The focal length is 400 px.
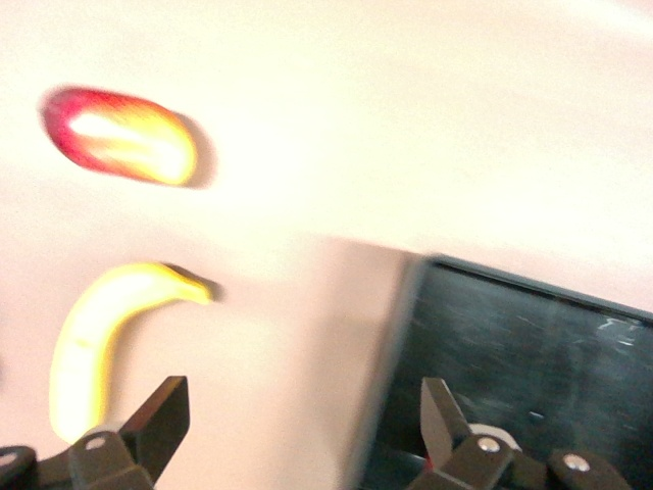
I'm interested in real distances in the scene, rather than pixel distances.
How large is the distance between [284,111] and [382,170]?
0.315 ft

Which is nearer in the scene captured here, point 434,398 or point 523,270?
point 434,398

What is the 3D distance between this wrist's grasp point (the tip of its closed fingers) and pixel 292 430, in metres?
0.222

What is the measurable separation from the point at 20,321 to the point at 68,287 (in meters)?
0.059

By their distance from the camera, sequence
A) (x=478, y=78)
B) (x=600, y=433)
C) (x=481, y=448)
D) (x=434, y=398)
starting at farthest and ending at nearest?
(x=600, y=433) > (x=478, y=78) > (x=434, y=398) > (x=481, y=448)

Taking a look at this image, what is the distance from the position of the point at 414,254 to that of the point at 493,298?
0.076m

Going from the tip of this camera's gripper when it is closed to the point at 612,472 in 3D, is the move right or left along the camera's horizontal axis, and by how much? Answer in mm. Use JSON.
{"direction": "right", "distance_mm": 78}

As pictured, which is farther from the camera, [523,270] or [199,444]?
[199,444]

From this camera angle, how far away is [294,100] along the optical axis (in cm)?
33.0

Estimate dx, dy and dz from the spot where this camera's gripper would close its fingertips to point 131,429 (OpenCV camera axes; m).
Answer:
(-0.048, -0.009, -0.049)

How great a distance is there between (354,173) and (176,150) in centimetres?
14.3

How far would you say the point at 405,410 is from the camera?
349 mm

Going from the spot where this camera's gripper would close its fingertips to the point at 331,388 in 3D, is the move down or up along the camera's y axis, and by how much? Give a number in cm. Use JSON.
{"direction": "down", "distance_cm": 6.2}

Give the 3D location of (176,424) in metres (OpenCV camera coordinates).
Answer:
(-0.054, 0.062, 0.139)

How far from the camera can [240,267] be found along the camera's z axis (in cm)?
34.8

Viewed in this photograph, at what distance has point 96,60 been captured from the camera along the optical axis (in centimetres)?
33.6

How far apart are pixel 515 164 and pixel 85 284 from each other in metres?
0.392

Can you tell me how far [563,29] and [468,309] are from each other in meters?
0.238

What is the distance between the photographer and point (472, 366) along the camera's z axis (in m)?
0.342

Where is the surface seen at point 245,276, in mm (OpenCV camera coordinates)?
(-74, 24, 349)

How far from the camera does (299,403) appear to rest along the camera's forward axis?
35.7 cm

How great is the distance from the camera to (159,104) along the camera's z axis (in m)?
0.310

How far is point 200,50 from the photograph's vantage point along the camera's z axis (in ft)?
1.083

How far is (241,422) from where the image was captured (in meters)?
0.362

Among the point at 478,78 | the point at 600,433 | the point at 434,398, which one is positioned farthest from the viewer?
the point at 600,433

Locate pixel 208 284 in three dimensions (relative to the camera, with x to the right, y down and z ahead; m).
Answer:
(-0.108, 0.031, 0.351)

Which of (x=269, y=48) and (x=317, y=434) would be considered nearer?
(x=269, y=48)
